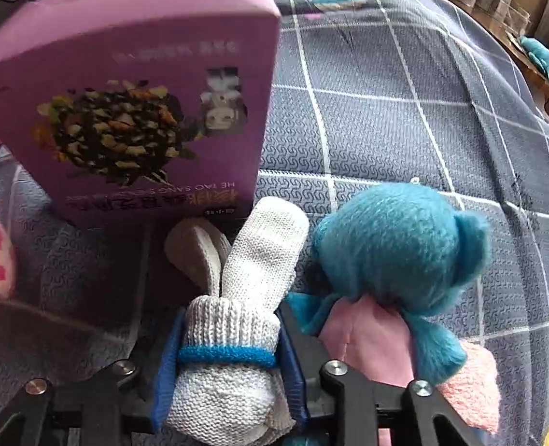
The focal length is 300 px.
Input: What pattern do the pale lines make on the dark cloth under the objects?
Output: Checked
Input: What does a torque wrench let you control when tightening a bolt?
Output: How much torque is applied
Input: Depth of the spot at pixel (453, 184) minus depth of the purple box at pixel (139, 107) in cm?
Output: 12.0 cm.
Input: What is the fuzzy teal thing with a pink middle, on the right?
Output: It looks like a plush toy.
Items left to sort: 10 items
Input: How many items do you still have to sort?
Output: I still have 10 items to sort.
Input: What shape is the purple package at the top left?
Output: It is a rectangular box.
